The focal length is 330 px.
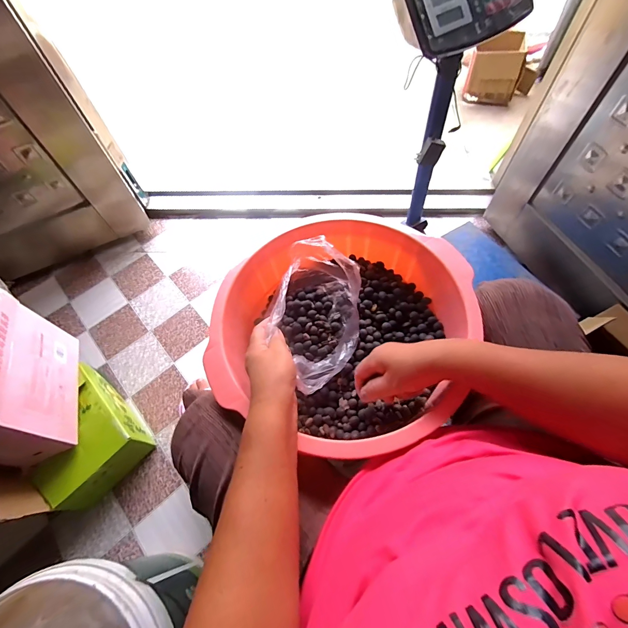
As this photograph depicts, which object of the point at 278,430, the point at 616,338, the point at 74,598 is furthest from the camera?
the point at 616,338

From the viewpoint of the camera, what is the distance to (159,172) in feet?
3.770

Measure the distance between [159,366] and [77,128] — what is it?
0.641m

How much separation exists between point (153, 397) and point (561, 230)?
1.124m

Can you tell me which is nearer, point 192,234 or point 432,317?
point 432,317

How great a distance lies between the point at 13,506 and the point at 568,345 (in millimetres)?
946

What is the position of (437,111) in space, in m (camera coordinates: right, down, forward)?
(0.261, -0.426, 0.701)

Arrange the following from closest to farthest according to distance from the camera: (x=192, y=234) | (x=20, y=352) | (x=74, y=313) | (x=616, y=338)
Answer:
(x=20, y=352) < (x=616, y=338) < (x=74, y=313) < (x=192, y=234)

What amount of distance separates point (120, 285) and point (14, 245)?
324 millimetres

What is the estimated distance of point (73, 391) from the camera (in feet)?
2.456

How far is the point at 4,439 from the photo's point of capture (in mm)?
599

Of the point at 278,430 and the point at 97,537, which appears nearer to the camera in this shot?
the point at 278,430

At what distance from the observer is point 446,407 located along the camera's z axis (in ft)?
1.271

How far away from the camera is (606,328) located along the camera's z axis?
2.377 ft

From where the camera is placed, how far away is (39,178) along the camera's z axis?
2.901 feet

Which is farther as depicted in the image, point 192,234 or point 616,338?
point 192,234

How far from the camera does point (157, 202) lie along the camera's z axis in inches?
46.84

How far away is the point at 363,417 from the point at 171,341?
68.8 centimetres

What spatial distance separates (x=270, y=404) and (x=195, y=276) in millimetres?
829

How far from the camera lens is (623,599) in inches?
5.70

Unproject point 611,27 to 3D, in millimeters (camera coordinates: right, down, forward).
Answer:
(531, -511, 594)

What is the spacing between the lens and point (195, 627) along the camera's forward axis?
0.233 metres

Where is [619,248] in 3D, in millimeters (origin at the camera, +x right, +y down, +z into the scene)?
(662, -142, 721)
